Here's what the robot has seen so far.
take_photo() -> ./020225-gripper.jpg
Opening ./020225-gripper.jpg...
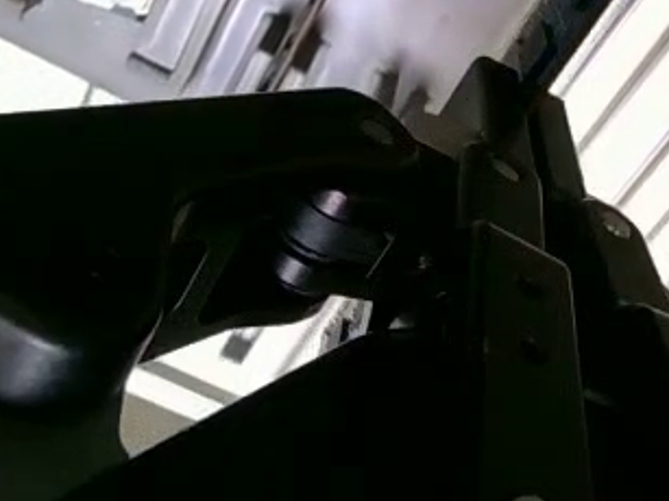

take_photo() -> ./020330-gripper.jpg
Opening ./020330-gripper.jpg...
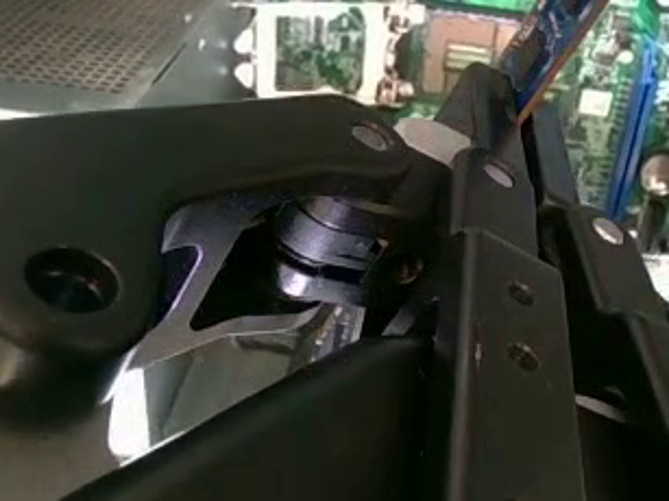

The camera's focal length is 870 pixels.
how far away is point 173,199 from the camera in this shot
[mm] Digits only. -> 88
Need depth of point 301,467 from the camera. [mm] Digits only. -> 72
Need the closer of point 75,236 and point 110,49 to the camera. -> point 75,236
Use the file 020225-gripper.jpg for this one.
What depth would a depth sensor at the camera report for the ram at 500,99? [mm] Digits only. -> 139
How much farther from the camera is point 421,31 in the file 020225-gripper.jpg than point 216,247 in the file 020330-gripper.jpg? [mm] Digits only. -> 142
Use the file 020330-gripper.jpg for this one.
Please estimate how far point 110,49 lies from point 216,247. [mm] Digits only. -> 200
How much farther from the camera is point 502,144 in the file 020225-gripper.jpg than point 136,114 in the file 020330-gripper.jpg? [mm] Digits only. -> 30
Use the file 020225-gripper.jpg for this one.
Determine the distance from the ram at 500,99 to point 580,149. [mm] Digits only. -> 132
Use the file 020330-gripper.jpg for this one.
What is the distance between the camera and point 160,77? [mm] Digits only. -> 268
